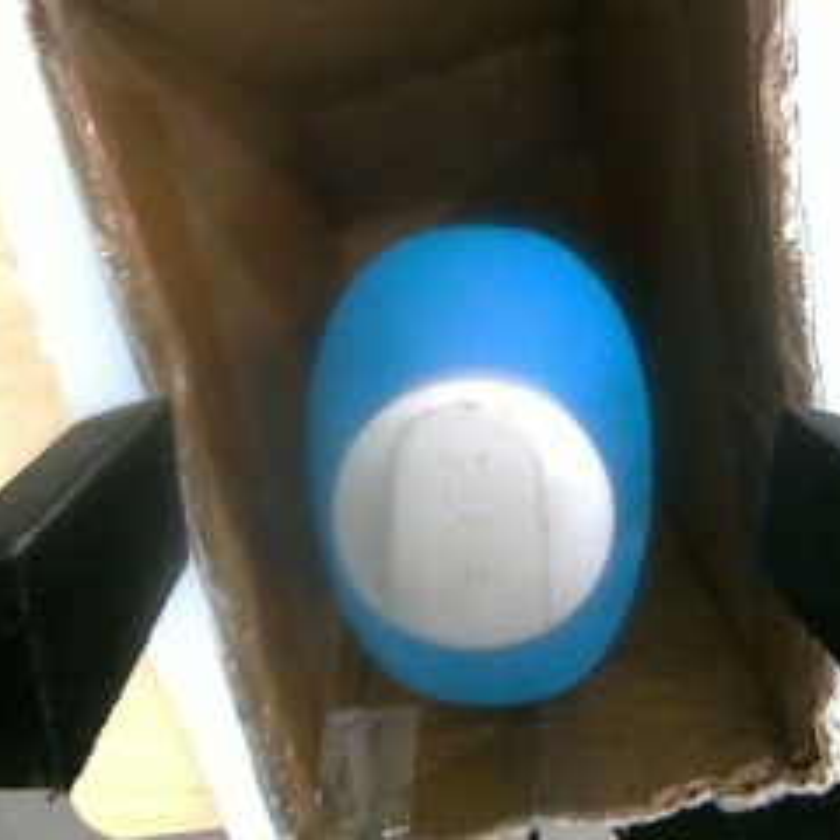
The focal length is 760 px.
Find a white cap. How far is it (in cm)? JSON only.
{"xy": [474, 516], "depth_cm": 8.7}
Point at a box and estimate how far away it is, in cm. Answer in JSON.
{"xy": [295, 131], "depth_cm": 23.2}
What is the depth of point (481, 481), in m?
0.086
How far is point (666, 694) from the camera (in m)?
0.156
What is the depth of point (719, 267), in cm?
13.0
